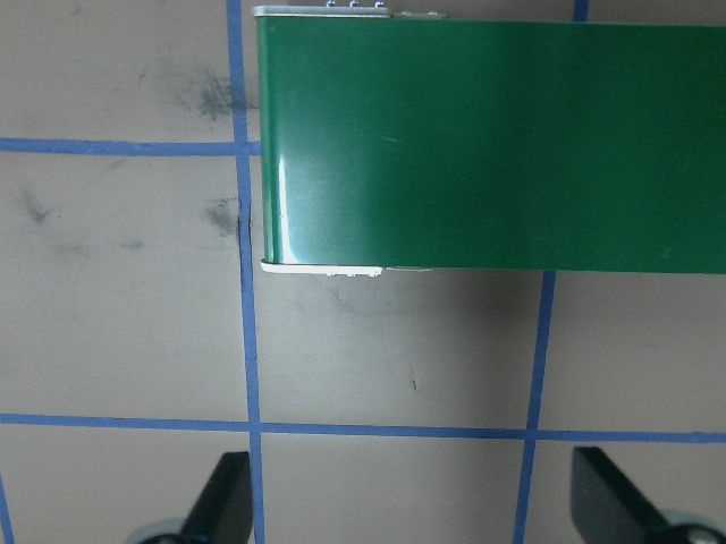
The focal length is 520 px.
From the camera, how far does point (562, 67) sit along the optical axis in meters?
0.315

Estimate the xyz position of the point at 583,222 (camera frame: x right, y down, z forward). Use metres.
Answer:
(0.139, -0.031, 0.338)

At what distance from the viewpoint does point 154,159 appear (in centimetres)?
40.0

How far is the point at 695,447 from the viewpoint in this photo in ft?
1.494

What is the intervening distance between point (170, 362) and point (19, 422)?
0.507 ft

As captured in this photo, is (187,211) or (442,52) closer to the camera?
(442,52)

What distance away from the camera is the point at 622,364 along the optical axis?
1.429 ft

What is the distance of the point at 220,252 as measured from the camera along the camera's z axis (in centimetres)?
41.8

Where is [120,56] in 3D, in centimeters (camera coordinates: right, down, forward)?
(-18.0, -15.7, 38.1)

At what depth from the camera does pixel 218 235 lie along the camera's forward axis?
1.360 ft

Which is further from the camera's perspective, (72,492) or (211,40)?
(72,492)

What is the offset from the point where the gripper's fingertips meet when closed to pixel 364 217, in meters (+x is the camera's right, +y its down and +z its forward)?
(-0.014, -0.094, 0.179)

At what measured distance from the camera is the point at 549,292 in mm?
420

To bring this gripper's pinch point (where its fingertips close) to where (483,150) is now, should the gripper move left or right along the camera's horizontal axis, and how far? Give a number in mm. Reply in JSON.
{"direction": "right", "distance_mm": 61}

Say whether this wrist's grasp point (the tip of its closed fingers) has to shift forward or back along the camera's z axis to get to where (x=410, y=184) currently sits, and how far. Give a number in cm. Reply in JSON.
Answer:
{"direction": "forward", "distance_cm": 17.3}

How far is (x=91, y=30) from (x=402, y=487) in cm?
44.6

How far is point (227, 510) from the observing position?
122 mm

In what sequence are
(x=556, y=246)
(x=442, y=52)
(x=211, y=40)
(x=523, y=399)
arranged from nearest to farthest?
(x=442, y=52)
(x=556, y=246)
(x=211, y=40)
(x=523, y=399)

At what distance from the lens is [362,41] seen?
0.312 m

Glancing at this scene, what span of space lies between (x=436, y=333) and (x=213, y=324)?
0.184 m

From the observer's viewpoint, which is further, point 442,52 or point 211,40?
point 211,40

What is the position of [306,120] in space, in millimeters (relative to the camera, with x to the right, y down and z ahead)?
(-38, -93, 325)

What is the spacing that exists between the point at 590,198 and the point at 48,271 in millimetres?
415

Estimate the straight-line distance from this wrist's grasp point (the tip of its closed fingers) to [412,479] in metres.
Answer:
0.337

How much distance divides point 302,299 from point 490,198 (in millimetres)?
175

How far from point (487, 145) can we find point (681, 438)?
0.323 metres

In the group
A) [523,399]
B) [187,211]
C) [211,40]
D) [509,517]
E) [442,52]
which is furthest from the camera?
[509,517]
